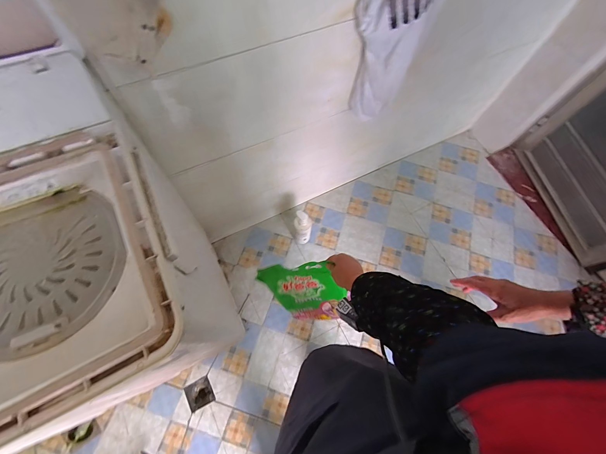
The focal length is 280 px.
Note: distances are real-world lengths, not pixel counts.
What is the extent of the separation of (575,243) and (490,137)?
0.656 m

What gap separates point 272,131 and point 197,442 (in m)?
1.198

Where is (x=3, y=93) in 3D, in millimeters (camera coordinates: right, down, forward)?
(-441, -197, 410)

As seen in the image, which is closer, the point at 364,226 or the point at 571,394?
the point at 571,394

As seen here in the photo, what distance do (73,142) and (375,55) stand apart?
67.6cm

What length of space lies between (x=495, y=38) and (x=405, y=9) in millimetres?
875

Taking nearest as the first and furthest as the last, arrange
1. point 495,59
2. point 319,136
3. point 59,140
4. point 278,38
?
point 59,140 → point 278,38 → point 319,136 → point 495,59

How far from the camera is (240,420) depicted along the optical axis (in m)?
1.067

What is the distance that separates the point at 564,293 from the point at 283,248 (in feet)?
3.389

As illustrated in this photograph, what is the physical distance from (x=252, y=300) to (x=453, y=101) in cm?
134.8

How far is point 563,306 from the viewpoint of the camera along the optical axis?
0.422 m

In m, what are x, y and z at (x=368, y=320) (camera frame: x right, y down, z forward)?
(0.102, 0.146, 0.434)

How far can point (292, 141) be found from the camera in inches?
42.59

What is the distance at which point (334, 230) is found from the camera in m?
1.364

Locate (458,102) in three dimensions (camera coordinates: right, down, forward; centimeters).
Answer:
(77.3, -62.0, 138.3)

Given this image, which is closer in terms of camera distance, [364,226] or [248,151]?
[248,151]

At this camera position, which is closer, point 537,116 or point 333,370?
point 333,370

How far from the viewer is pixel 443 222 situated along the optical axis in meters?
1.396

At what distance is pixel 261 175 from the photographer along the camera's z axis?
1213 millimetres

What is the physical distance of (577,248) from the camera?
129.7 centimetres

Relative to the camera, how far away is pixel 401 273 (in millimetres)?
1279

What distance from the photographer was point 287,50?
863mm

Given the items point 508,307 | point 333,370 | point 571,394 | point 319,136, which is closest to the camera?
point 571,394
